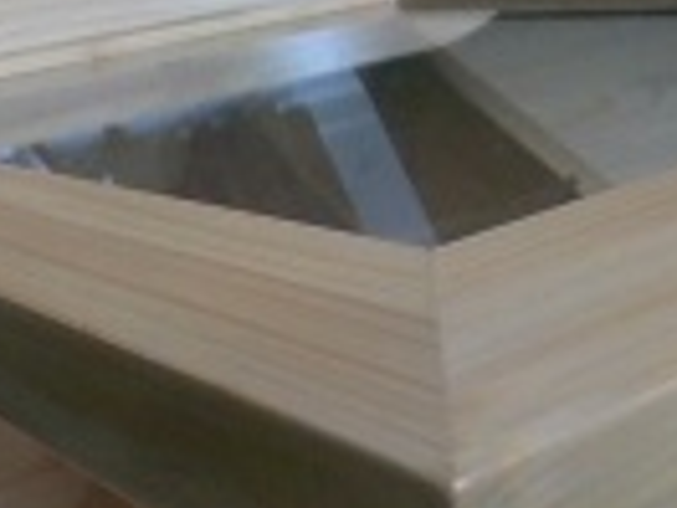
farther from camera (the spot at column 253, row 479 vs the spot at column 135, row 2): the spot at column 135, row 2
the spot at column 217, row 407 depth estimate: 7.5 centimetres
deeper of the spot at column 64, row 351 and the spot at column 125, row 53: the spot at column 125, row 53
